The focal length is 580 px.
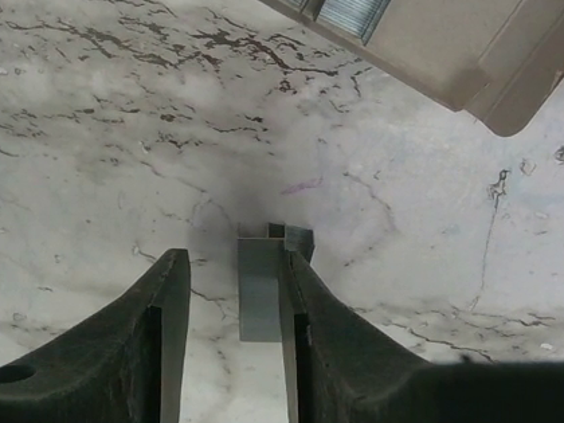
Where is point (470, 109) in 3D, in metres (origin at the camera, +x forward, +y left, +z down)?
(0.135, -0.043, -0.024)

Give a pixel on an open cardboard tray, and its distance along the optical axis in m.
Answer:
(505, 12), 0.126 m

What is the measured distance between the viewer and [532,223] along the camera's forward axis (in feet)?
0.510

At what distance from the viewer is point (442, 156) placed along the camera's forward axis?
14.6 cm

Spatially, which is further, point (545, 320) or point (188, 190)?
point (545, 320)

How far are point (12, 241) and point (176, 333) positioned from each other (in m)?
0.065

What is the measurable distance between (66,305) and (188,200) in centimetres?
5.3

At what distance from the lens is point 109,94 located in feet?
0.452

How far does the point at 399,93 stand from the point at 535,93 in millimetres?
29

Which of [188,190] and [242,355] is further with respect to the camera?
[242,355]

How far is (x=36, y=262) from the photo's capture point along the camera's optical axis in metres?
0.162

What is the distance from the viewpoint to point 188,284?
0.469 ft

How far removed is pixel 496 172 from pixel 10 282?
137 mm

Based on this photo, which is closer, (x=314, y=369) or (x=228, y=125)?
(x=314, y=369)

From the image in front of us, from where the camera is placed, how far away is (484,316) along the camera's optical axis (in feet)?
0.561

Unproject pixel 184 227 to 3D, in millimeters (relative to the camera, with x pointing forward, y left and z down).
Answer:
(156, 26, 4)

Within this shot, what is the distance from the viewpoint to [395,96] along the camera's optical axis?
0.453ft

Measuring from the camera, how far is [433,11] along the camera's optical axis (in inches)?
4.95
